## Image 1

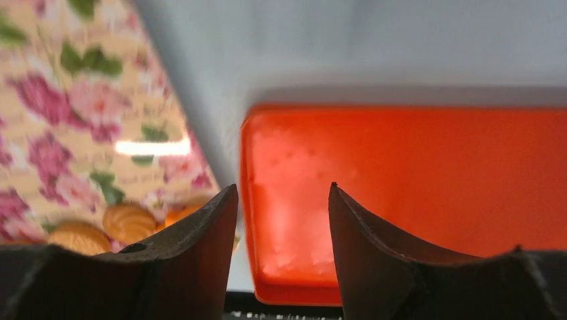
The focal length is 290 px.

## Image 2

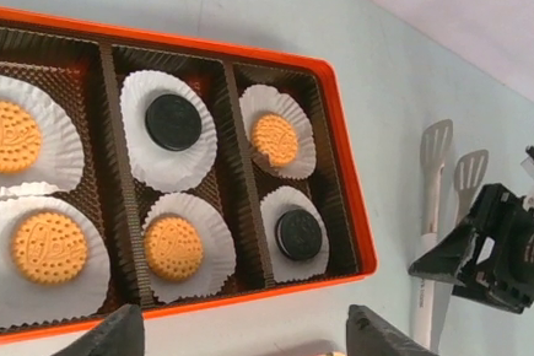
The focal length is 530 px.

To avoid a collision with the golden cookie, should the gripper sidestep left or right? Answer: right
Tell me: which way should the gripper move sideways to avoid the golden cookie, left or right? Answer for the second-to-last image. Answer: right
